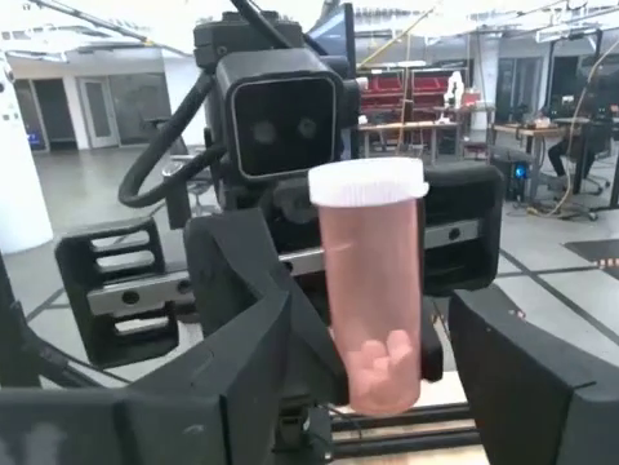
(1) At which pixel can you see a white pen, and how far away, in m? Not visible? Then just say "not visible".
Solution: not visible
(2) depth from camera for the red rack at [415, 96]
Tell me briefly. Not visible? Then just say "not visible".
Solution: Roughly 5.4 m.
